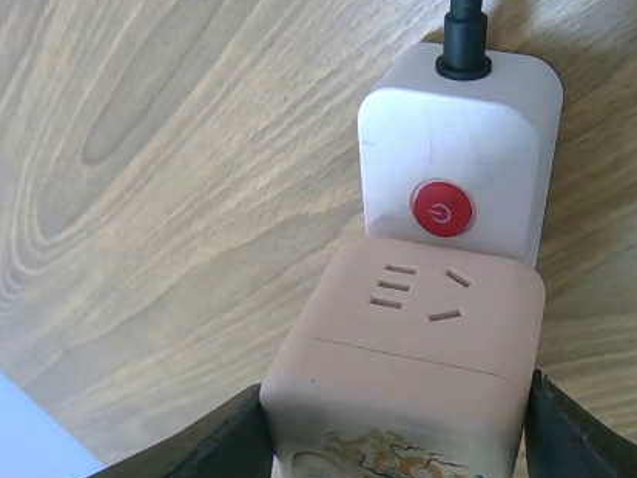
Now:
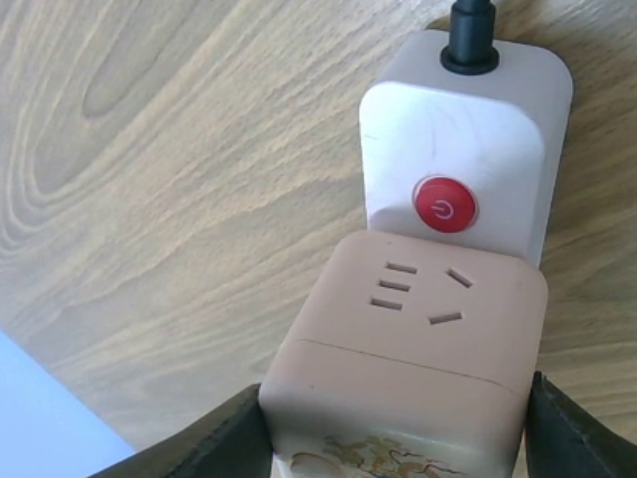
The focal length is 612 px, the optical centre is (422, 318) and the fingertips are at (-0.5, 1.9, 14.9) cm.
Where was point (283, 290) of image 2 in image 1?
[271, 322]
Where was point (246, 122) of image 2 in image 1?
[231, 163]
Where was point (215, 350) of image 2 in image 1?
[209, 384]
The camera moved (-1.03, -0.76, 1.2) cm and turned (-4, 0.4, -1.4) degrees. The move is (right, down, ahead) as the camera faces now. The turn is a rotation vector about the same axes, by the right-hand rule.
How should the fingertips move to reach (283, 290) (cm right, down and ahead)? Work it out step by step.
Same point in image 1: (271, 322)
Lens distortion: small
Without the rotation = (271, 322) rotated by (4, -0.4, 1.4) degrees = (267, 275)
Shift in x = 267 - 283 = -16 px
Pixels from centre = 267 - 422 = -155 px
Depth = (focal length * move right - pixels from centre * move ahead) / shift = (612 * (-1.03) - (-155) * 1.2) / (-16) = (-630.36 - (-186)) / (-16) = -444.36 / (-16) = 27.8 cm
Right of the camera = (x - centre x) * depth / focal length = (283 - 422) * 27.8 / 612 = -6.3 cm
Down from the camera = (y - centre y) * depth / focal length = (290 - 318) * 27.8 / 612 = -1.3 cm
From the fingertips = (right, down, depth) - fingertips = (-6.3, -1.3, 27.8) - (-0.5, 1.9, 14.9) = (-5.8, -3.2, 12.9) cm
Between the fingers? no
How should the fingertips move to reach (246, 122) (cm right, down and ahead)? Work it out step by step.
Same point in image 1: (231, 163)
Lens distortion: small
Without the rotation = (231, 163) rotated by (4, -0.4, 1.4) degrees = (227, 111)
Shift in x = 227 - 246 = -19 px
Pixels from centre = 227 - 422 = -195 px
Depth = (focal length * move right - pixels from centre * move ahead) / shift = (612 * (-1.03) - (-195) * 1.2) / (-19) = (-630.36 - (-234)) / (-19) = -396.36 / (-19) = 20.9 cm
Right of the camera = (x - centre x) * depth / focal length = (246 - 422) * 20.9 / 612 = -6.0 cm
Down from the camera = (y - centre y) * depth / focal length = (122 - 318) * 20.9 / 612 = -6.7 cm
From the fingertips = (right, down, depth) - fingertips = (-6.0, -6.7, 20.9) - (-0.5, 1.9, 14.9) = (-5.5, -8.6, 6.0) cm
Between the fingers? no
